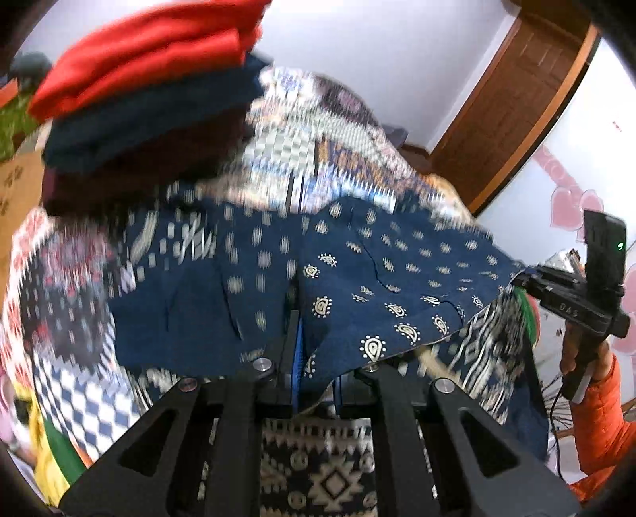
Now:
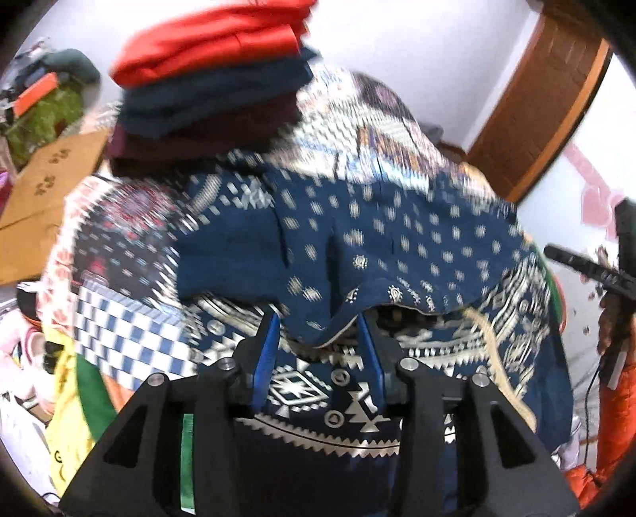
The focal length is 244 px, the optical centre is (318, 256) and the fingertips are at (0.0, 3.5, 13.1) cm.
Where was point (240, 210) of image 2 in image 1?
[176, 262]
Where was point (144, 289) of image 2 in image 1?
[91, 356]
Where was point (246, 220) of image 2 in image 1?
[185, 276]
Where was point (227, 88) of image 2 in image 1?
[156, 111]
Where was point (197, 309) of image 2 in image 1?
[145, 380]
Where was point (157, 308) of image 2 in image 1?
[106, 378]
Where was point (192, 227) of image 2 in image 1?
[129, 283]
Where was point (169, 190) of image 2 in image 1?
[108, 233]
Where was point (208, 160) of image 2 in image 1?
[149, 192]
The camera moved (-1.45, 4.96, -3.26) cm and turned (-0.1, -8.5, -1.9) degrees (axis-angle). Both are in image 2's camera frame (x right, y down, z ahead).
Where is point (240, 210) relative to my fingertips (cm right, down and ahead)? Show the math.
Same point in image 1: (176, 262)
Lens distortion: noticeable, but triangulation still works here
With the camera's turn undone = (176, 262) rotated by (0.1, 8.5, 1.9) degrees = (221, 257)
Shift in y = 257 - 210 = 47 px
Pixels from centre = 257 - 256 = 1 px
Depth = (focal length * move down - pixels from centre * move ahead) / shift = (244 * 4.96 - 1 * (-3.26)) / 47 = (1210.24 - (-3.26)) / 47 = 1213.5 / 47 = 25.8 cm
Right of the camera ~ -8.6 cm
Down from the camera ~ -5.0 cm
Offset = (right, down, depth) - fingertips = (-8.6, -5.0, 25.8) - (0.0, 3.5, 13.1) = (-8.6, -8.5, 12.7) cm
Would the fingertips close on that exact spot? no
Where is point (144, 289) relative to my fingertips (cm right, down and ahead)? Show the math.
Same point in image 1: (91, 356)
Lens distortion: too large to triangulate
Depth ~ 18.8 cm
Right of the camera ~ -16.6 cm
Down from the camera ~ 3.2 cm
Offset = (right, down, depth) - fingertips = (-16.6, 3.2, 18.8) - (0.0, 3.5, 13.1) = (-16.6, -0.3, 5.7) cm
Would the fingertips close on that exact spot? no
